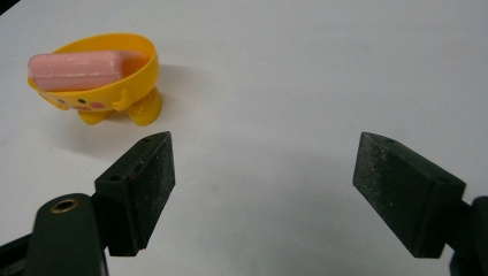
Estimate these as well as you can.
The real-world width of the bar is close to 2.7 centimeters.
